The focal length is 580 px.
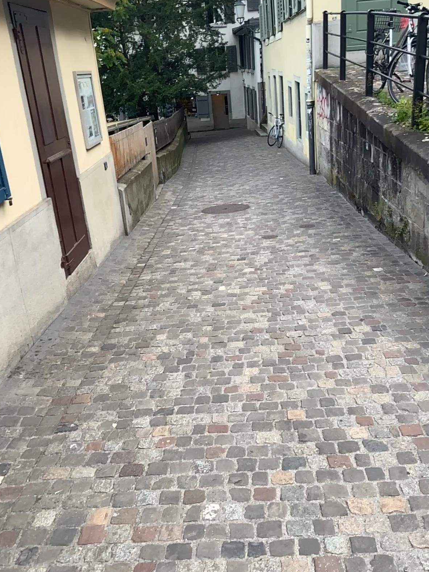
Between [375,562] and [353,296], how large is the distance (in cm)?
259

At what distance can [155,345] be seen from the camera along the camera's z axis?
386cm

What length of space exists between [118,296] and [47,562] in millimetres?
3002

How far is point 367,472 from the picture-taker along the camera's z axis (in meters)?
2.37

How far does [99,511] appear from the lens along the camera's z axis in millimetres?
2305

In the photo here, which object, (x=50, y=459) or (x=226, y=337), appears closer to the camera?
(x=50, y=459)

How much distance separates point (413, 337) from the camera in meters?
3.58

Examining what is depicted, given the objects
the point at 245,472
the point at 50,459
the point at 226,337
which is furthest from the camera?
the point at 226,337

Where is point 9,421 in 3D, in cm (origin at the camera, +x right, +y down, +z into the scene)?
(-107, 70, 305)

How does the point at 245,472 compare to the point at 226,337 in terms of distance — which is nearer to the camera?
the point at 245,472

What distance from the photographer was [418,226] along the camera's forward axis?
4.61 m

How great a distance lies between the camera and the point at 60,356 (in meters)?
3.82

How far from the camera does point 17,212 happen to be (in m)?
3.98

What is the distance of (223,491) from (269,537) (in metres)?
0.32

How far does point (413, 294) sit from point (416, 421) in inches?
68.8

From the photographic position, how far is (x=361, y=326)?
150 inches

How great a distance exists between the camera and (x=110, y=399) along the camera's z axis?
320cm

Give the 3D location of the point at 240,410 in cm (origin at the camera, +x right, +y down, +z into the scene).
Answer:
(13, 63, 295)

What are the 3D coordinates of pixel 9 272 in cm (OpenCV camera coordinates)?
(-131, -9, 372)

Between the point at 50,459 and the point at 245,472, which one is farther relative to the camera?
the point at 50,459

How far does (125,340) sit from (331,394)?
158cm

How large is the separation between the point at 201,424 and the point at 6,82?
2.73 metres

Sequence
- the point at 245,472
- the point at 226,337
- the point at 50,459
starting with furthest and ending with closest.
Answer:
the point at 226,337
the point at 50,459
the point at 245,472
